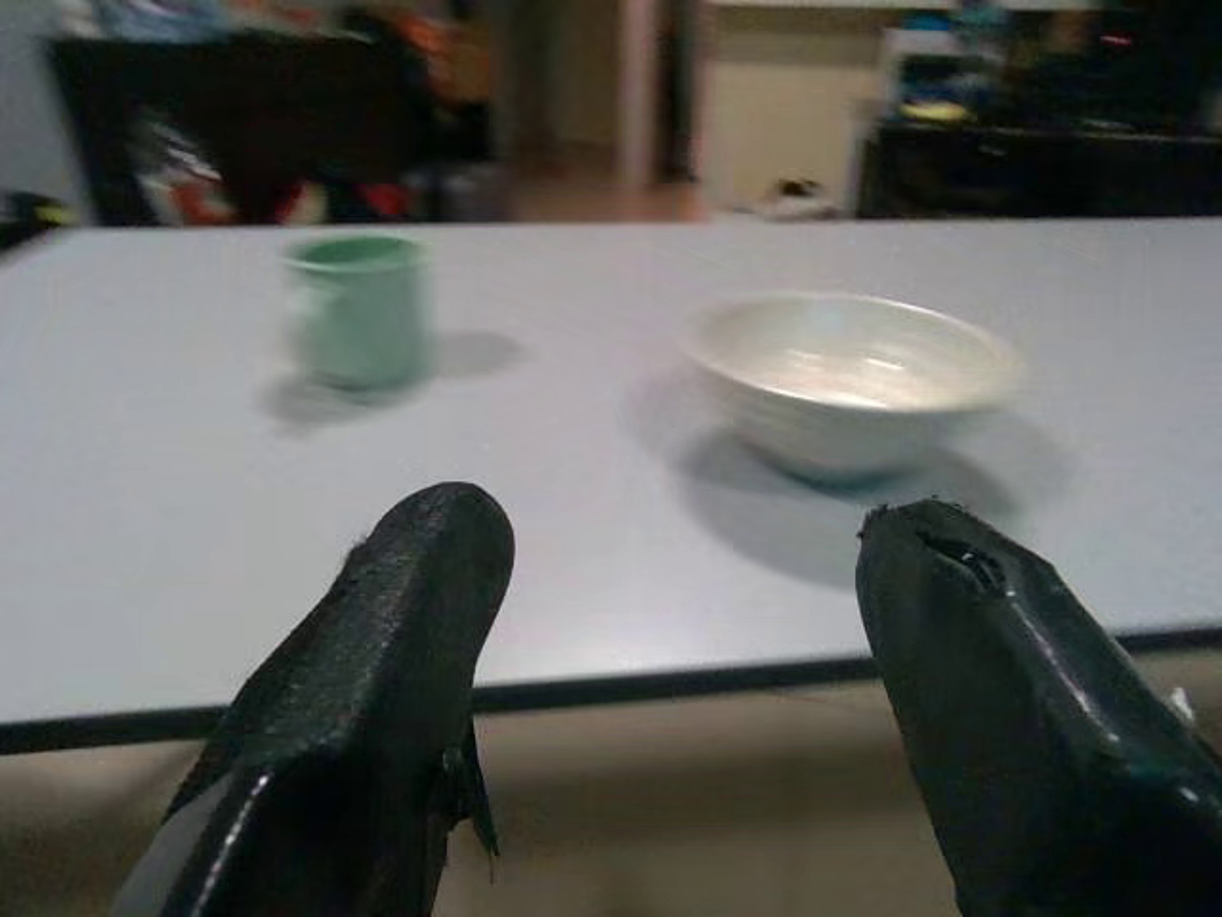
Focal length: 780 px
How much jaw opening does the mug @ column 358, row 323 require, in centimetres?
7 cm.
distance from camera to the mug @ column 358, row 323, in centimetres?
44 cm.
